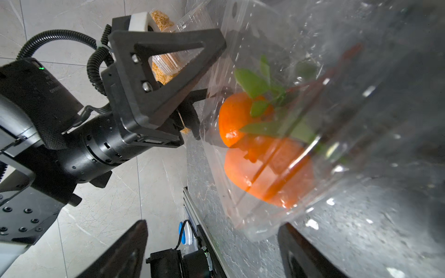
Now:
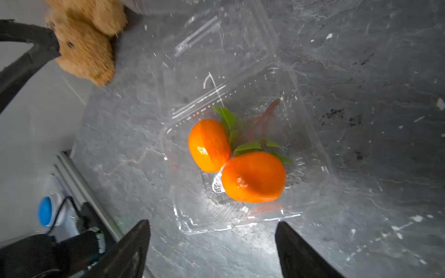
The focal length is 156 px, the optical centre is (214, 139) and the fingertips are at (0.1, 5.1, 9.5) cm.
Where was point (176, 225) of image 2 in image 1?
[251, 246]
